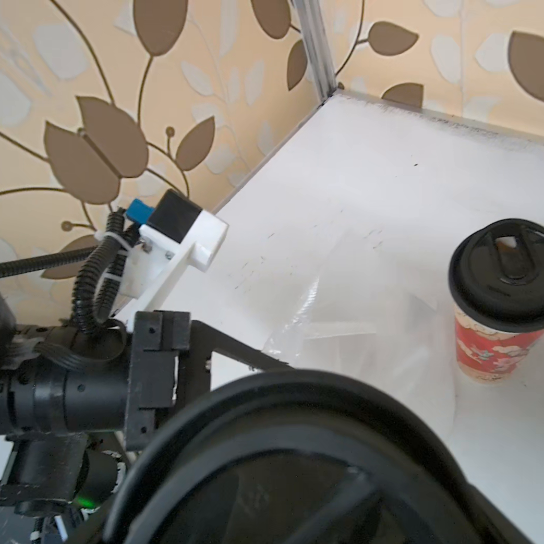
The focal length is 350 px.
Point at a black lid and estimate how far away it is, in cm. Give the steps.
Pixel: (517, 277)
Edge pixels: (490, 327), (541, 225)
Size in pixels = √((541 - 490)² + (327 - 225)²) = 114 px
Actual size ≈ 8.3 cm
Distance = focal length · actual size / size in pixels = 350 · 8.3 / 114 = 25.5 cm
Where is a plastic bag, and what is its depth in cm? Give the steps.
Pixel: (364, 331)
Edge pixels: (304, 291), (451, 360)
Size in pixels = √((451 - 304)² + (360 - 291)²) = 162 px
Actual size ≈ 21.6 cm
Distance = focal length · actual size / size in pixels = 350 · 21.6 / 162 = 46.7 cm
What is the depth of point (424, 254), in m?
0.50
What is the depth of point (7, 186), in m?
0.52
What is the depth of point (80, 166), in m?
0.57
